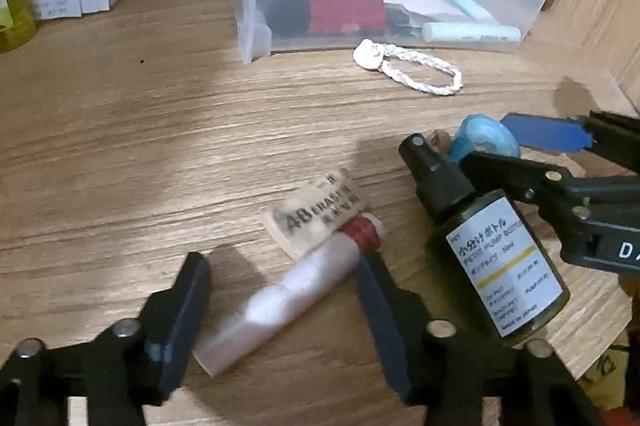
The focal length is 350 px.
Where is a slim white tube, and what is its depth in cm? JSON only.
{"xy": [274, 307], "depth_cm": 11.2}
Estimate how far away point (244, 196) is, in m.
0.150
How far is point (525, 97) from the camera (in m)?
0.219
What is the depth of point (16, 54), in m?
0.207
